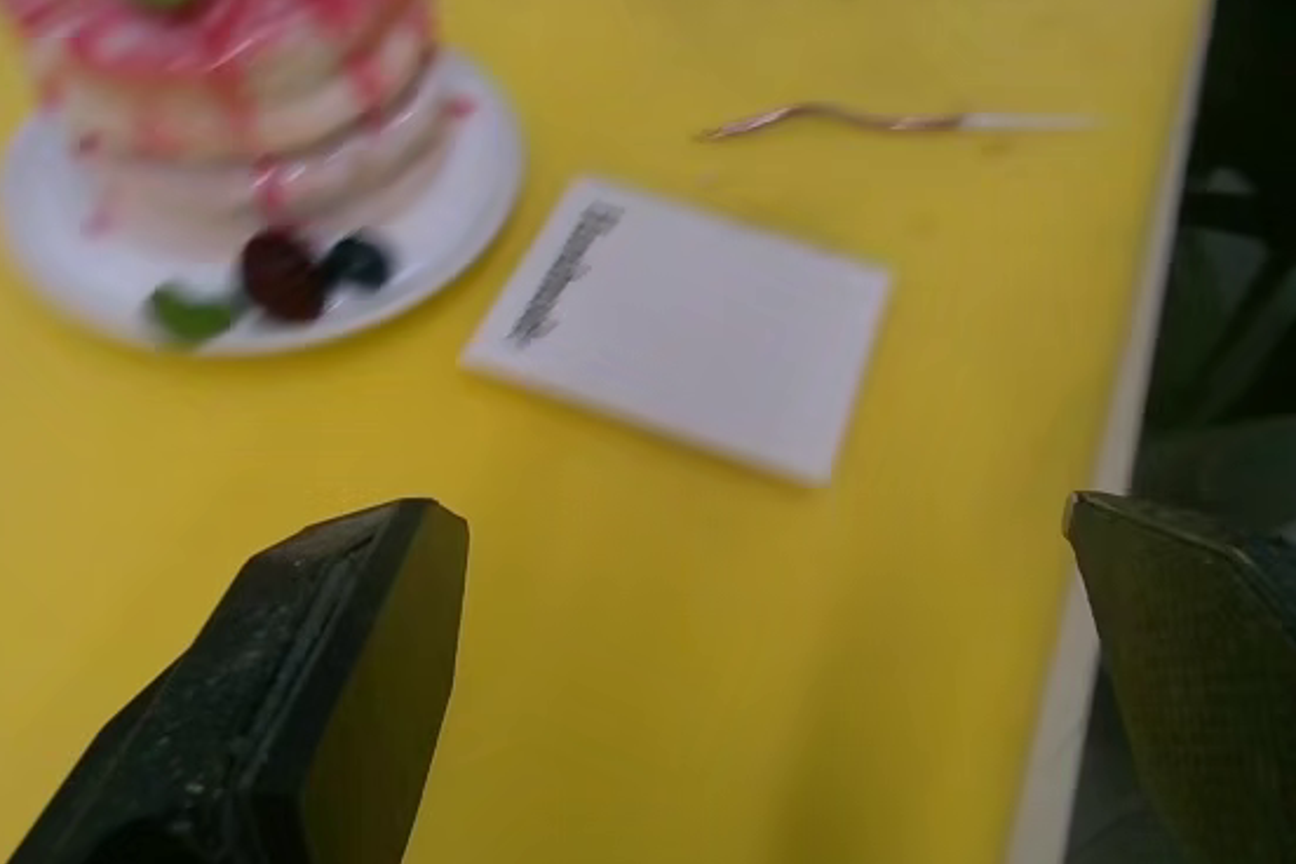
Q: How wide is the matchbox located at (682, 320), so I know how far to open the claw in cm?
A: 8.7
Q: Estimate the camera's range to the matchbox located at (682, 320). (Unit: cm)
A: 22.2
